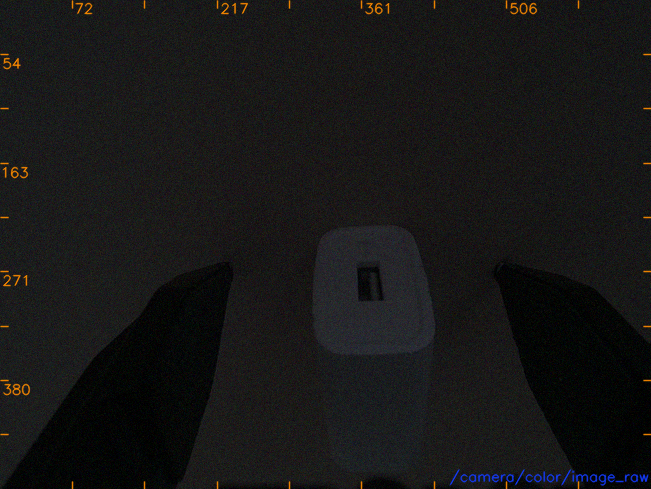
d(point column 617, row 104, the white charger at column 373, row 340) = 69mm
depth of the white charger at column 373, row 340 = 76mm
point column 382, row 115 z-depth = 84mm
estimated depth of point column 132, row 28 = 76mm
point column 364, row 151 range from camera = 89mm
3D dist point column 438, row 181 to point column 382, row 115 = 21mm
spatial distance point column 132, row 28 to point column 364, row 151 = 52mm
